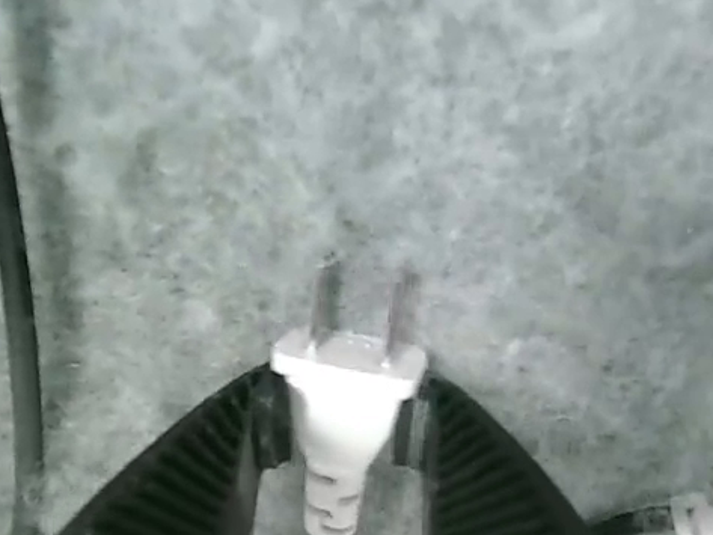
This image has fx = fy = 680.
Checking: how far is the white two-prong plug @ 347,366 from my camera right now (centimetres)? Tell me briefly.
11.1 cm.

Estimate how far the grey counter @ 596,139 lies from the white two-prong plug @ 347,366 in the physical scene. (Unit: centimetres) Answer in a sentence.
They're about 5.3 cm apart.

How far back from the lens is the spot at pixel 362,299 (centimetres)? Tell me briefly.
About 11.6 cm.

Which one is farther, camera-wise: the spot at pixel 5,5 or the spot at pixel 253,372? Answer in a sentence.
The spot at pixel 253,372 is farther.

